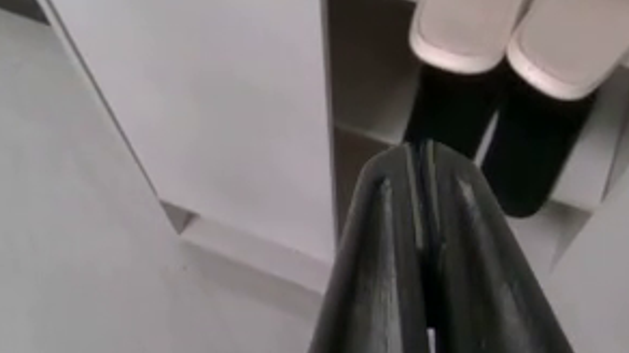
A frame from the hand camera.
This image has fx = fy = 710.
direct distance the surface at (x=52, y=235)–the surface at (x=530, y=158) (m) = 0.816
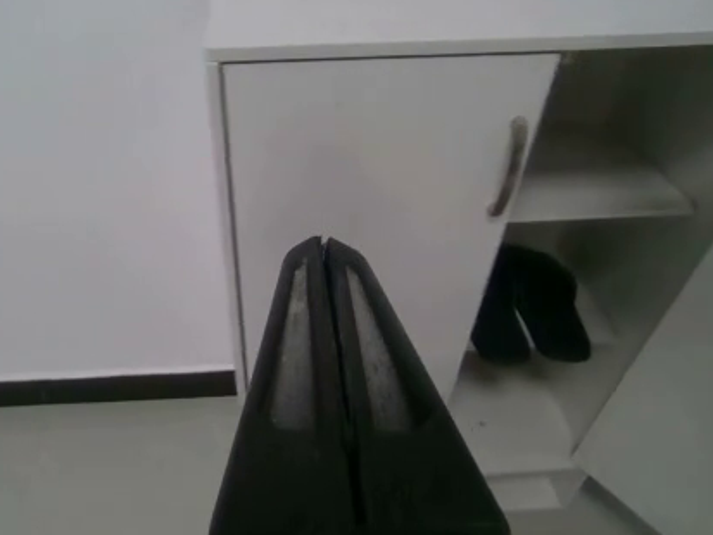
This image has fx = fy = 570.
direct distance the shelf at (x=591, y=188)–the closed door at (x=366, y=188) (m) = 0.361
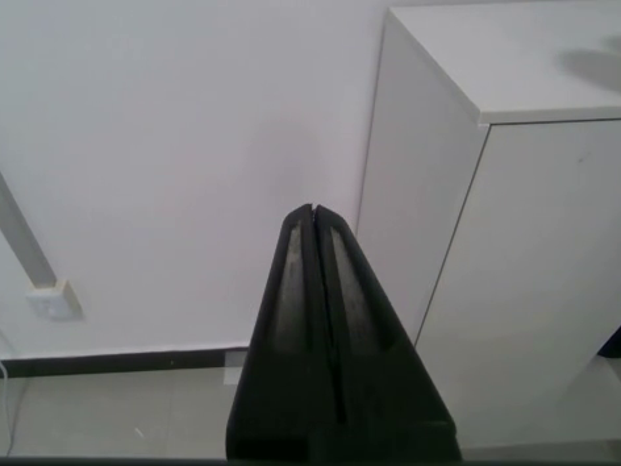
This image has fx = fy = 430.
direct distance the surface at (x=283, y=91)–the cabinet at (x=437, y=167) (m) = 0.290
